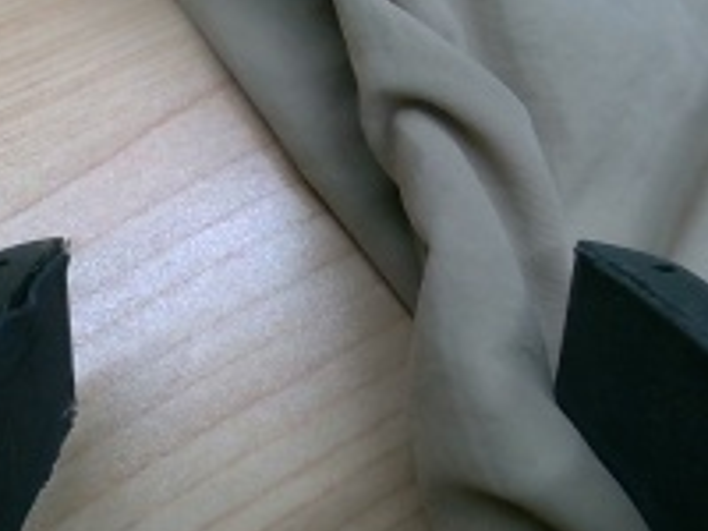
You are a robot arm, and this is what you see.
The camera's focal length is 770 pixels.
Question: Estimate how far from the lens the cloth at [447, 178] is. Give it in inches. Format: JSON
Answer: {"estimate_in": 4.3}

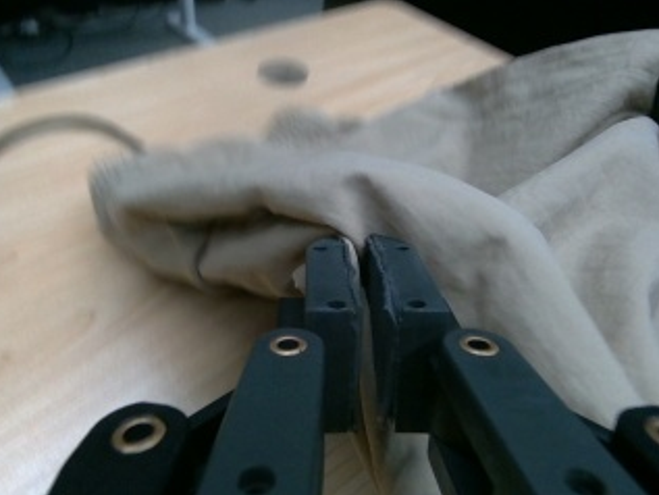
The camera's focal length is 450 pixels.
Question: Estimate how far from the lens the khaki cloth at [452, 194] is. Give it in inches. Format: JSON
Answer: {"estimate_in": 4.6}

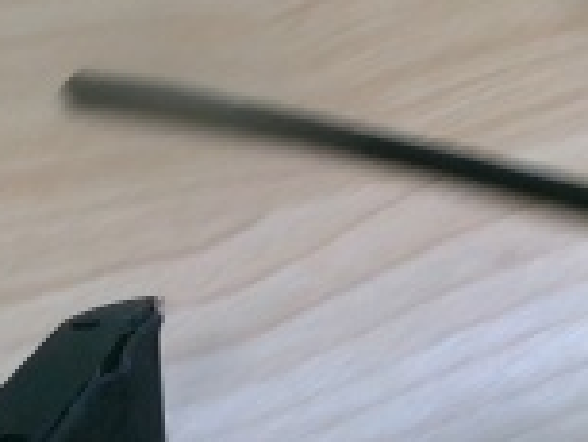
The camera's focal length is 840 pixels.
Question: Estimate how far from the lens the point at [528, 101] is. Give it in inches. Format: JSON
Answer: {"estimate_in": 6.2}

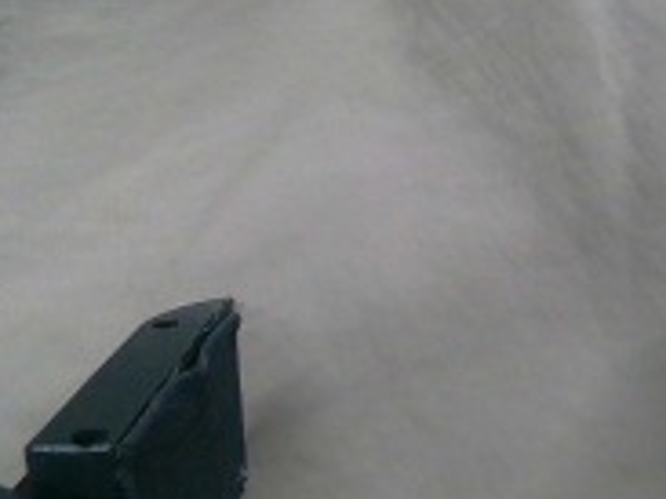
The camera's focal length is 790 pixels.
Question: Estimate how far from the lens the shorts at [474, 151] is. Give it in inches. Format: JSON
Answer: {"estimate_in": 5.9}

